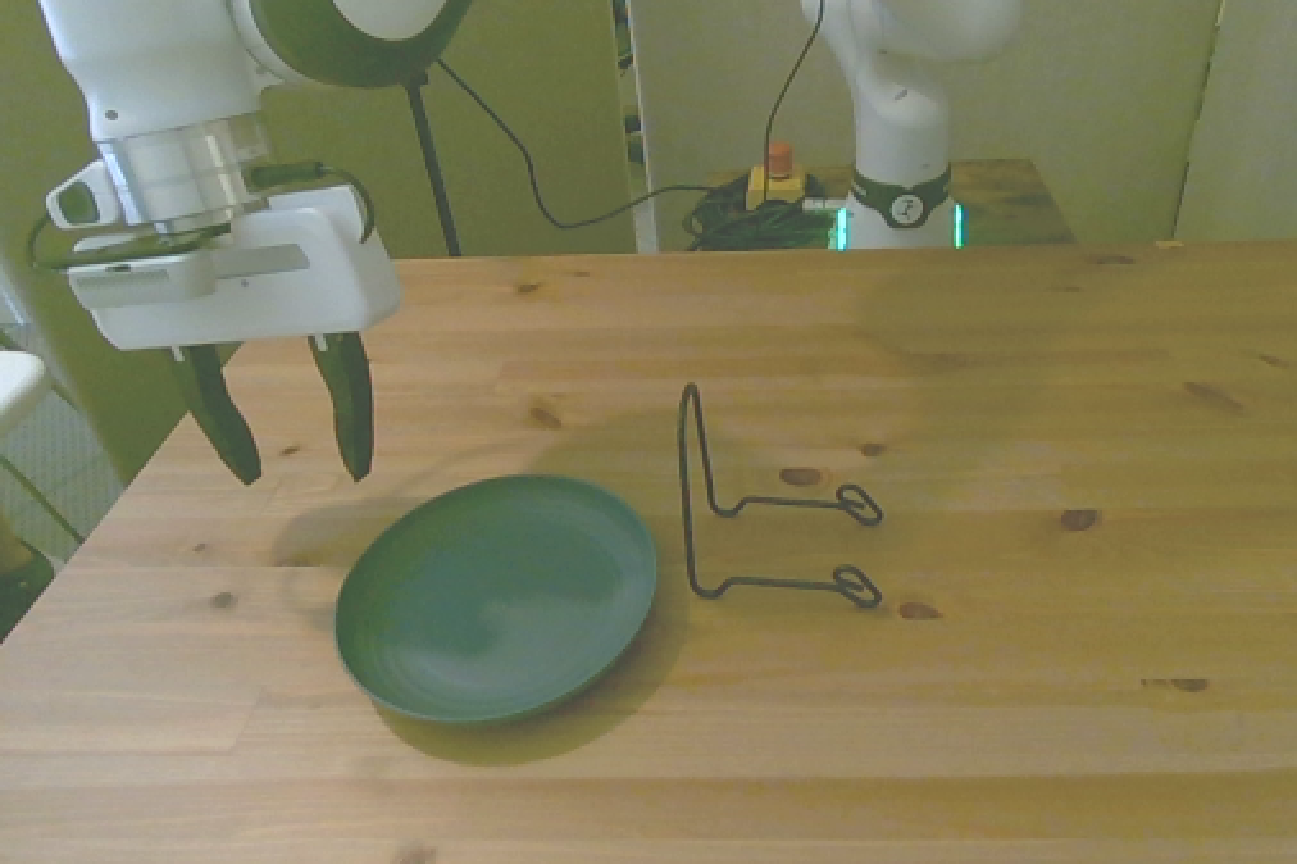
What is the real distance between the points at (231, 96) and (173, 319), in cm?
14.3
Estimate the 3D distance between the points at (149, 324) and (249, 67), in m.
0.167
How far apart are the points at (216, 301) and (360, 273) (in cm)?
9.7
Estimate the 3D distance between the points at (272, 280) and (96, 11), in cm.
15.7
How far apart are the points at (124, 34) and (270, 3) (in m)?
0.084
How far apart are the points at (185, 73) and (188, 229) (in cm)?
8.6
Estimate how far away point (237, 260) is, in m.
0.570
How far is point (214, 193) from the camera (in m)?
0.543
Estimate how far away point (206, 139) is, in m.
0.537
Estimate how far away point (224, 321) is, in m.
0.585
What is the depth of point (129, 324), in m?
0.606
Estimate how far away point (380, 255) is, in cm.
57.4
